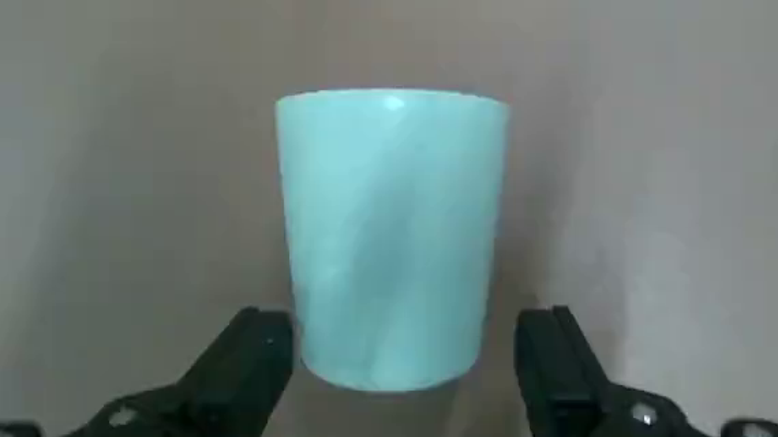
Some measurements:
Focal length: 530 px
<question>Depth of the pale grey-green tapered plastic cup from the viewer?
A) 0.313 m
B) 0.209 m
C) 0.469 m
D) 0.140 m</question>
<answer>D</answer>
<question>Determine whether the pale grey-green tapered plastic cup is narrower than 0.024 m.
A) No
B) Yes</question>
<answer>A</answer>
